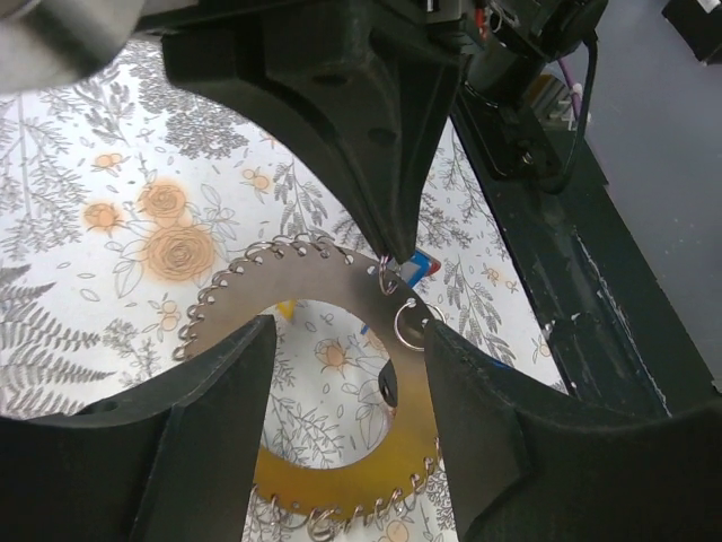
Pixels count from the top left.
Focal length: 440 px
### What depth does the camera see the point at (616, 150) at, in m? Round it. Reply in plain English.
Depth: 0.42 m.

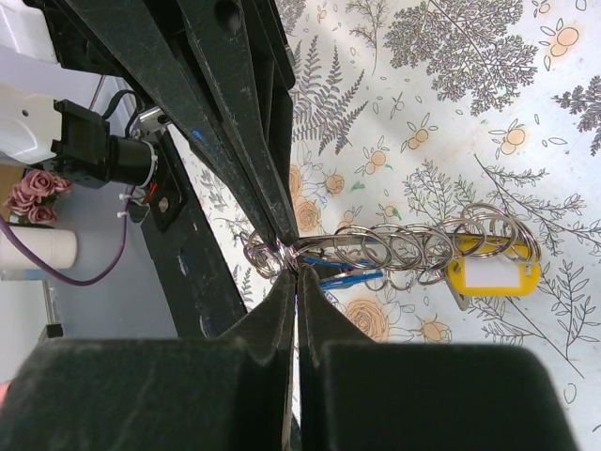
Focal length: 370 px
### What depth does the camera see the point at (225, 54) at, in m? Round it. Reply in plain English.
Depth: 0.12 m.

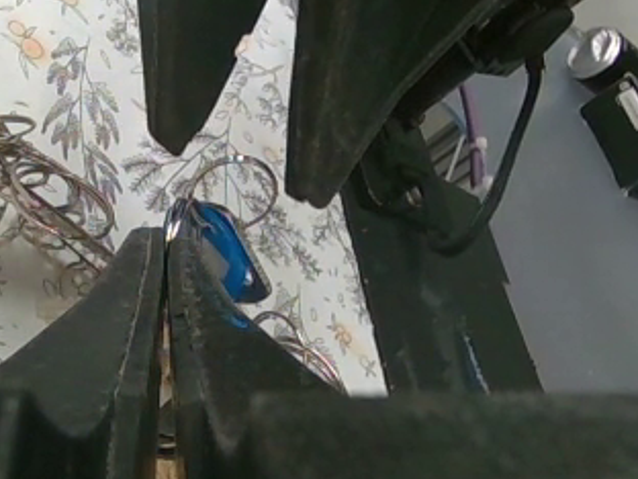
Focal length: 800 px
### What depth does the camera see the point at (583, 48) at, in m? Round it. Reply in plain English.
Depth: 0.82 m.

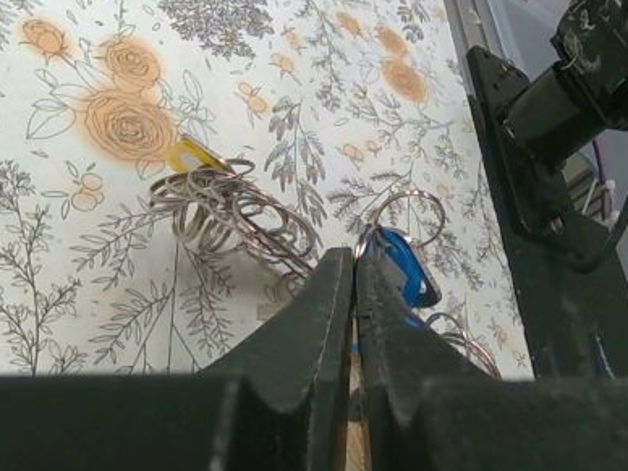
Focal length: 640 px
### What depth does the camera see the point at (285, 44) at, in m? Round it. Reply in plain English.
Depth: 0.39 m.

